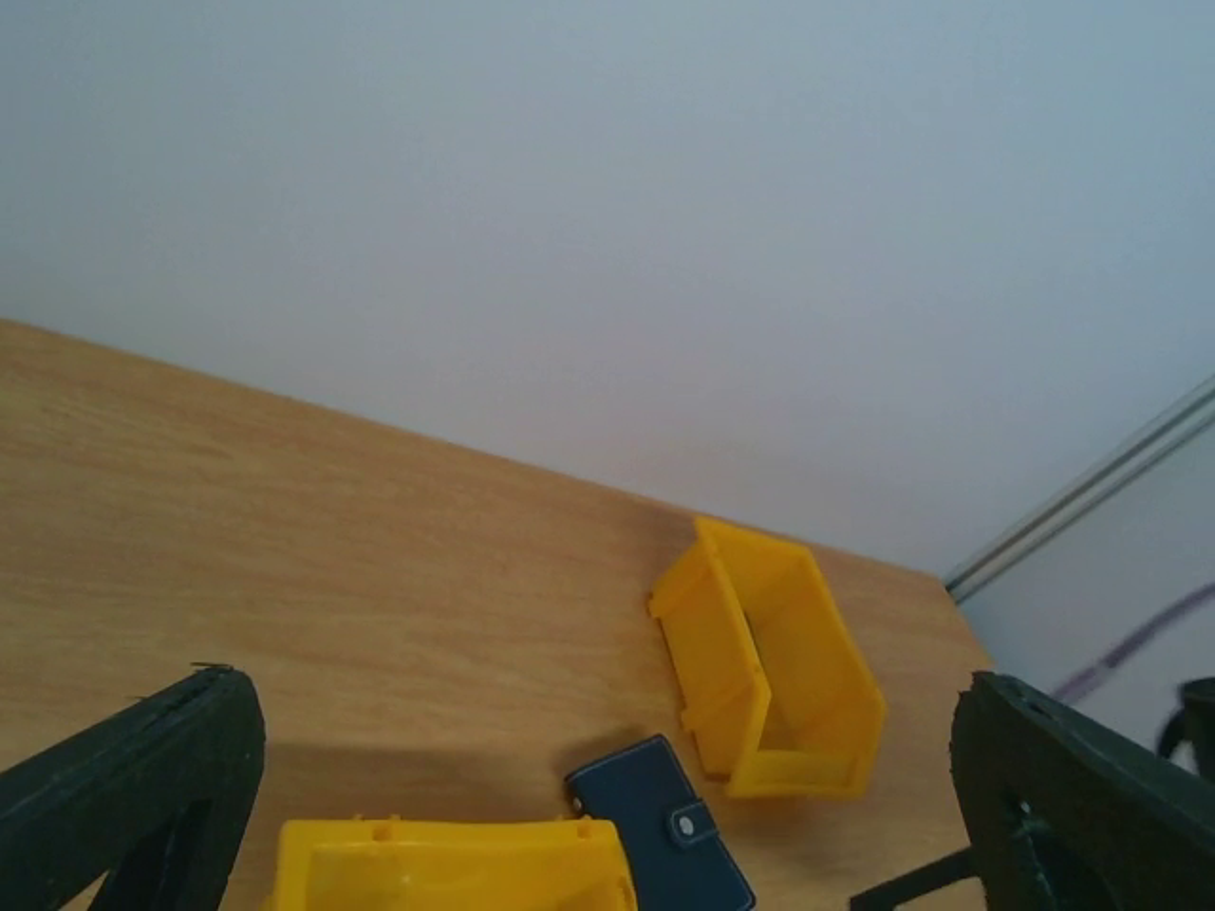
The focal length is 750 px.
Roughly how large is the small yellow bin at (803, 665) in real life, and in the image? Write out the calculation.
Real size ≈ 18.4 cm
Edge pixels: (697, 540), (825, 796)
Size in pixels = √((825 − 697)² + (796 − 540)²) = 286 px
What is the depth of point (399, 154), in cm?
41.1
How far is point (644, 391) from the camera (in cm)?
57.7
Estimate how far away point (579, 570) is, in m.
0.547
